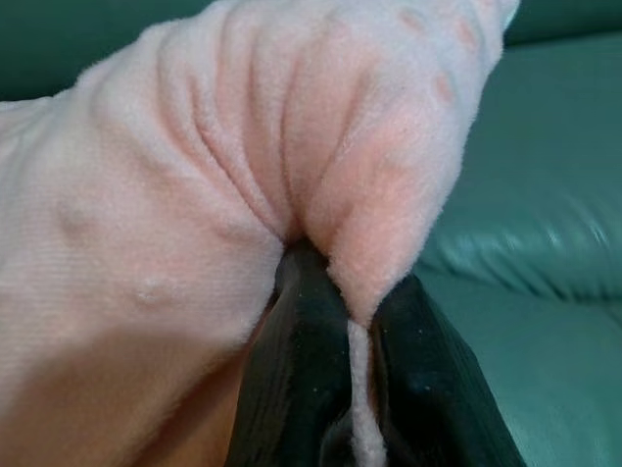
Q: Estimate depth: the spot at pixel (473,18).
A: The depth of the spot at pixel (473,18) is 10.8 cm.
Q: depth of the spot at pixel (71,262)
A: Relative to the camera, the spot at pixel (71,262) sits at a depth of 8.3 cm.
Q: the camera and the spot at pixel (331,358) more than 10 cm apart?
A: no
